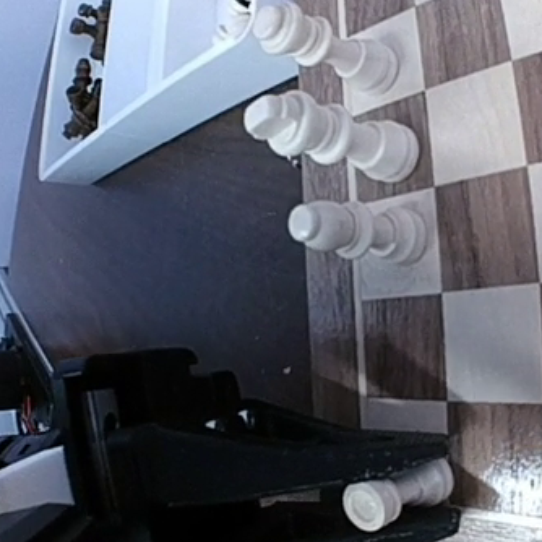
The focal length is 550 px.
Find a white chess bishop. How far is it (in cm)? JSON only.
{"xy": [349, 229], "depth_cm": 13.8}
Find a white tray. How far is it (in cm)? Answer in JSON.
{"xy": [167, 78], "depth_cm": 23.3}
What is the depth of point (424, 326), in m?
0.157
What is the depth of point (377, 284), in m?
0.170
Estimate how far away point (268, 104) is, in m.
0.122
